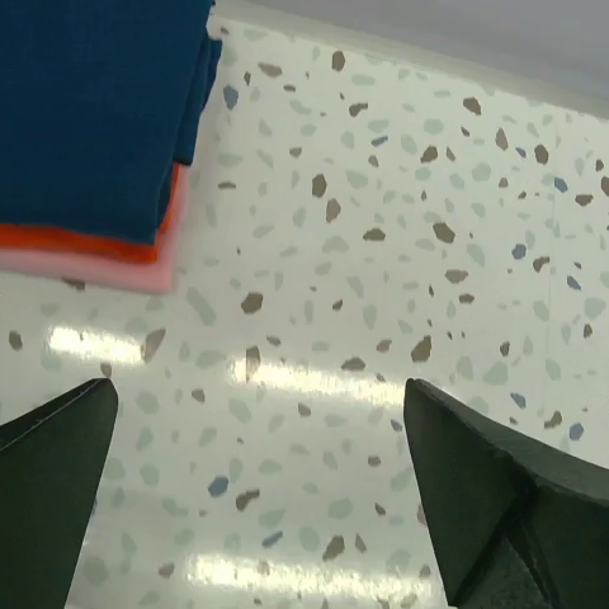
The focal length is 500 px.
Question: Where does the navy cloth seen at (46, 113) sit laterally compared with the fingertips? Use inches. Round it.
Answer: From here, 5 inches left.

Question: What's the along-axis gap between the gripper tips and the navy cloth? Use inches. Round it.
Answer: Estimated 8 inches.

